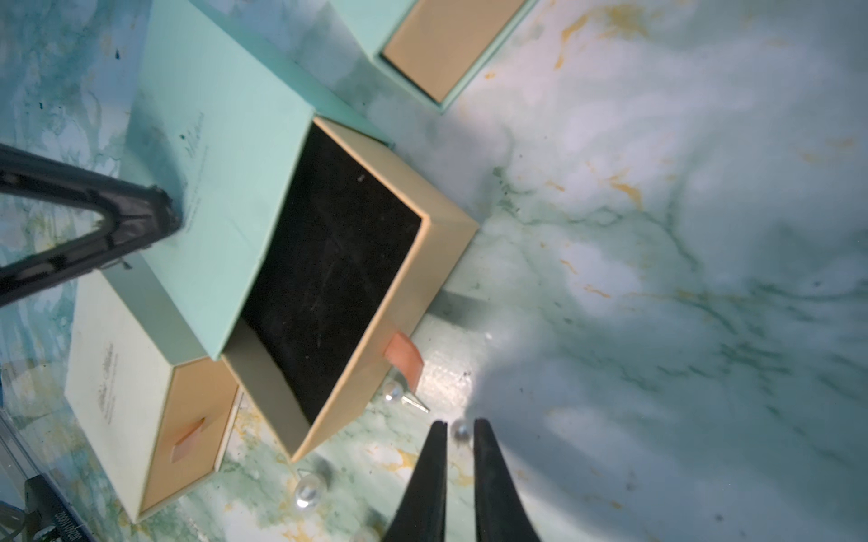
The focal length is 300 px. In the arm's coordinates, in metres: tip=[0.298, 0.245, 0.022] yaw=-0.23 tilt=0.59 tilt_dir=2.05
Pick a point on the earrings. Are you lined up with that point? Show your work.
Earrings: at (392, 394)
Where the gripper would land: (464, 422)
Gap right in the image: about -0.027 m
Gap up in the image: about 0.006 m
Image right, in the arm's axes = (cos(yaw), sin(yaw)) = (cos(-0.23), sin(-0.23)) = (0.974, -0.228)
Image up, in the arm's axes = (-sin(yaw), cos(yaw)) = (0.228, 0.974)
Move = gap right * image right + gap up * image up = -0.027 * (0.974, -0.228) + 0.006 * (0.228, 0.974) = (-0.025, 0.012) m
Target = tip + move = (0.298, 0.245) + (-0.025, 0.012) = (0.273, 0.257) m
Length of the move = sqrt((-0.025)^2 + 0.012^2) = 0.028 m
Lined up (within 0.02 m)? 0.028 >= 0.02, so no
